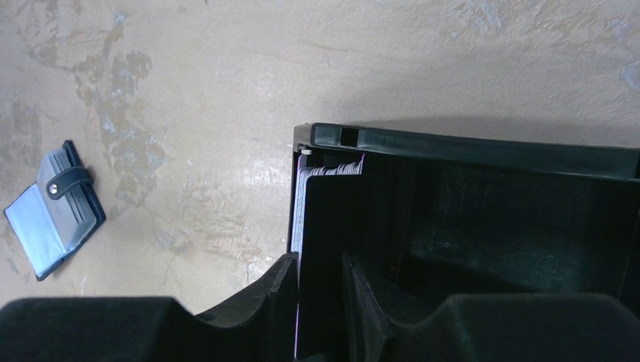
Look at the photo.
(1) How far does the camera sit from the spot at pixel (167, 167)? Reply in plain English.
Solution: In this image, the depth of the spot at pixel (167, 167) is roughly 29.3 cm.
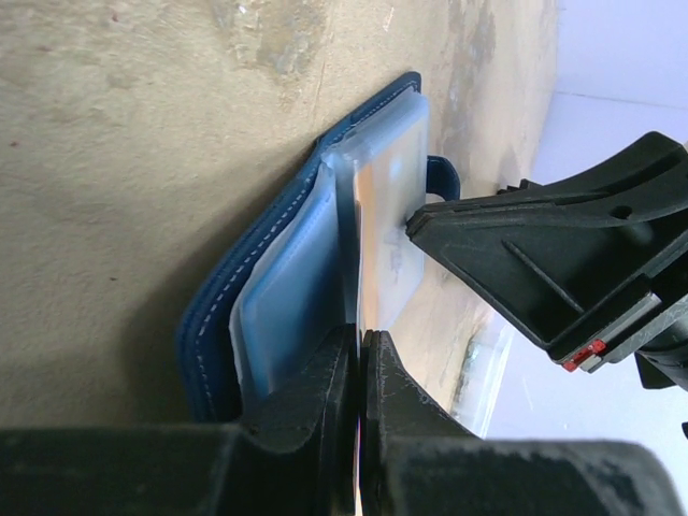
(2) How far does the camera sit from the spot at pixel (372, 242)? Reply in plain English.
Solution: In this image, the depth of the spot at pixel (372, 242) is roughly 16.5 cm.
